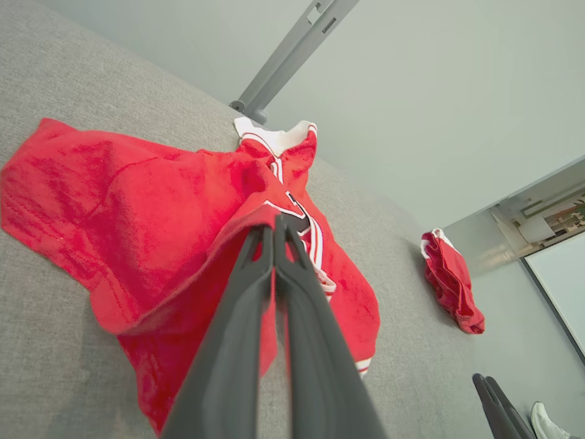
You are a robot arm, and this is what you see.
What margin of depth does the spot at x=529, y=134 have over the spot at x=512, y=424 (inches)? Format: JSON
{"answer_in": 26.6}
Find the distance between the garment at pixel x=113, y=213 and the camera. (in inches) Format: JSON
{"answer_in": 6.8}
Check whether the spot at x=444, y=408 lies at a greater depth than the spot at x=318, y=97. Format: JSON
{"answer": false}
